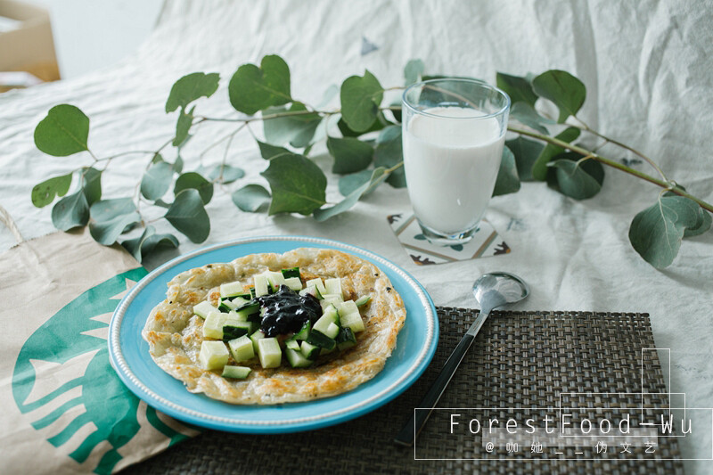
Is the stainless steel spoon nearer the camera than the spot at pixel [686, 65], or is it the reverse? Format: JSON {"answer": "stainless steel spoon"}
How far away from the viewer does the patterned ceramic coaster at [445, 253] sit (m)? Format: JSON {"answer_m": 0.770}
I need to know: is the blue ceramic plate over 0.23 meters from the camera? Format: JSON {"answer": true}
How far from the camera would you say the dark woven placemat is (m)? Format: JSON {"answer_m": 0.623}
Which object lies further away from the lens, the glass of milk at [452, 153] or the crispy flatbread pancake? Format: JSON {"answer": "glass of milk"}
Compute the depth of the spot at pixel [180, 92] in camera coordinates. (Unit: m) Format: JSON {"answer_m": 0.763}
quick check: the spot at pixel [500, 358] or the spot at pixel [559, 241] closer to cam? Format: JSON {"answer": "spot at pixel [500, 358]"}
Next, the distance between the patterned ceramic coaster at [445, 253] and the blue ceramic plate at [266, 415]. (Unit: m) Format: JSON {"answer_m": 0.261}
